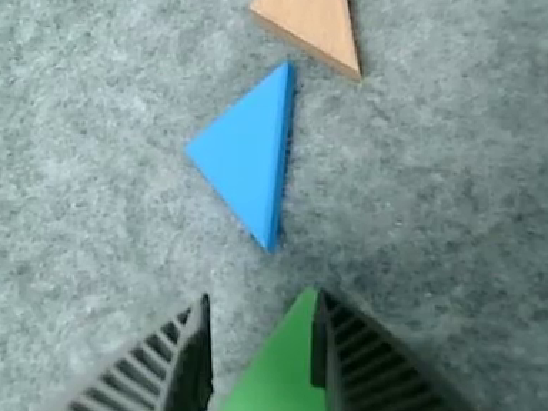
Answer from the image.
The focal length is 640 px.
Of the point at (214,107) and the green triangle at (281,408), the one in front from the camera's view is the green triangle at (281,408).
The distance between the lens and the point at (293,357) is 12.6 centimeters.
From where the picture was taken, the point at (333,60) is about 14.1 centimeters away.
